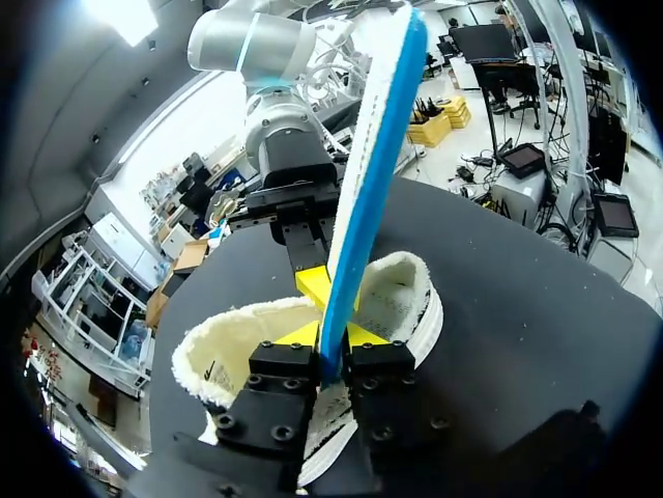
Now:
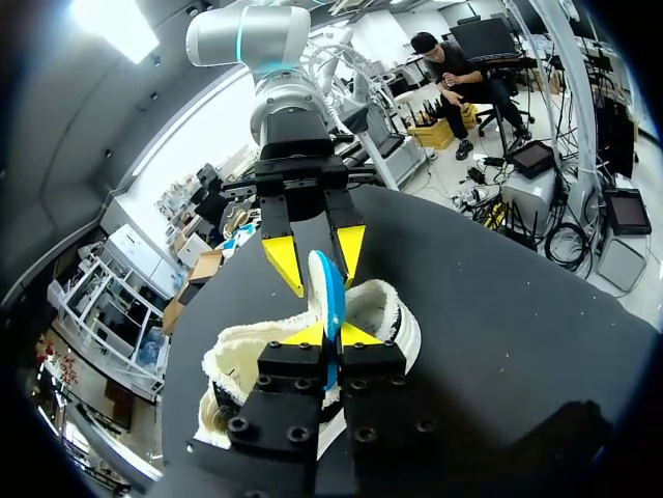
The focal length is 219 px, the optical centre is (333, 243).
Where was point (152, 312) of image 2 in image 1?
[135, 305]
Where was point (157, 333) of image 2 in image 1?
[140, 326]
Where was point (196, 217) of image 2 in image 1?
[180, 207]
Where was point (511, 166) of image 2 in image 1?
[501, 166]
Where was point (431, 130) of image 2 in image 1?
[422, 127]
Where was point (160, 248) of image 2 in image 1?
[143, 238]
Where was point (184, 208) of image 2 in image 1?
[169, 197]
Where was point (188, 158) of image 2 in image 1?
[175, 146]
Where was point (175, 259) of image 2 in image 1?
[158, 250]
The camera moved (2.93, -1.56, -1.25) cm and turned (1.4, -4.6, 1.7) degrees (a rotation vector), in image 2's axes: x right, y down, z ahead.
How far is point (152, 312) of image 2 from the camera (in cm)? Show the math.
Same point in image 1: (135, 305)
Lens distortion: too large to triangulate
Estimated depth ~ 240.3 cm
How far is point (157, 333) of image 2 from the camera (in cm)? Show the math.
Same point in image 1: (140, 326)
Lens distortion: too large to triangulate
Estimated depth ~ 218.9 cm
